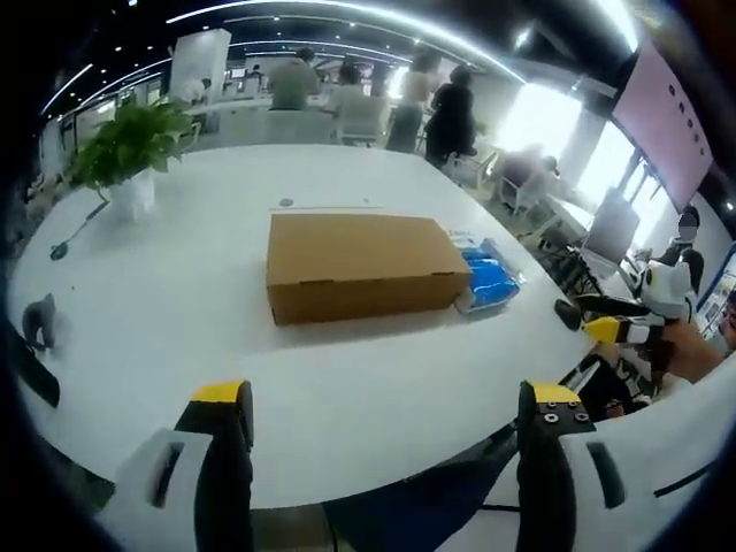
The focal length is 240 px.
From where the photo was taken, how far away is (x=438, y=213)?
706mm

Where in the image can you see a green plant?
[129, 140]

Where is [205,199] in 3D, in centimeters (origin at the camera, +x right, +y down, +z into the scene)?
(-47.7, -21.9, 50.7)

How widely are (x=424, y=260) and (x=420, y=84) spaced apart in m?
2.66

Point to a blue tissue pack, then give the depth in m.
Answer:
(489, 283), 0.417 m

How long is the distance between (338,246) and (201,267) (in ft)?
0.89

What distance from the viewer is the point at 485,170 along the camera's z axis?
2593 mm

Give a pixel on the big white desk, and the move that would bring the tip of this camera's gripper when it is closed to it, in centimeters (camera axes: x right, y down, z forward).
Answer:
(173, 299), offset (-34.7, -1.8, 17.2)

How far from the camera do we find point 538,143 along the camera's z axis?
2562mm

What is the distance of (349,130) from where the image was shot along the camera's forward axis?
2152 mm

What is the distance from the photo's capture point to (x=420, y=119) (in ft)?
7.31

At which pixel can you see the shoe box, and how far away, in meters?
[358,263], 0.326 meters

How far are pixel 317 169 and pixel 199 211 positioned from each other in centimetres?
42.9

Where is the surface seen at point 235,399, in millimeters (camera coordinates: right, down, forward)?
(-62, 51, 81)

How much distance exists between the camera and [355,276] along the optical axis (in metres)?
0.31

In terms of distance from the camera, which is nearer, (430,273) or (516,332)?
(430,273)

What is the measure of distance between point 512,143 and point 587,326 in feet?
10.58

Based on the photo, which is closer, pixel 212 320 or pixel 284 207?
pixel 212 320

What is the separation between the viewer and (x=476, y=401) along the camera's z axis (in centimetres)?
30.9

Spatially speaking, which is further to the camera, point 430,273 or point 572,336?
point 572,336

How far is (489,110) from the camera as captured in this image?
2.68 metres
